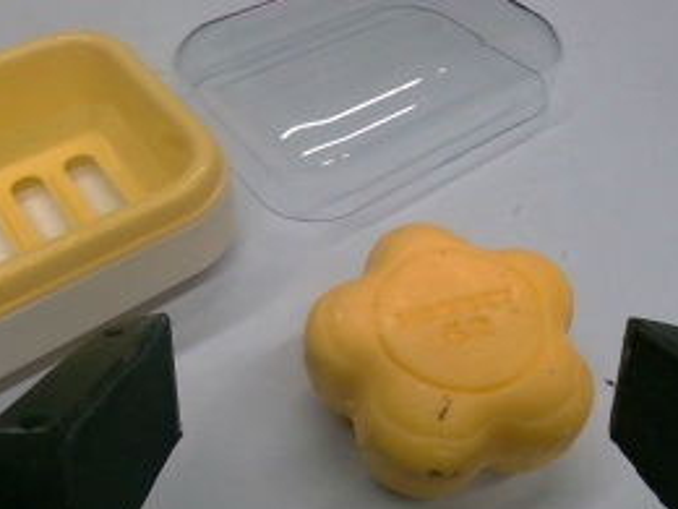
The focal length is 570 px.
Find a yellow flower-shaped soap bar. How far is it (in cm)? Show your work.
Location: (444, 361)
Endpoints: (320, 393), (570, 317)
Size in pixels = sqrt((570 - 320)^2 + (393 - 317)^2) = 261 px
Physical size: about 5.8 cm
Distance from the camera = focal length * physical size / size in pixels = 570 * 5.8 / 261 = 12.7 cm
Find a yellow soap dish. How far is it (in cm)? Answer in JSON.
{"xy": [6, 189], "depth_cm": 17.8}
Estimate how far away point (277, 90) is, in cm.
22.3
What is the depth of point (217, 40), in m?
0.243
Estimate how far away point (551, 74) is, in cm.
23.2
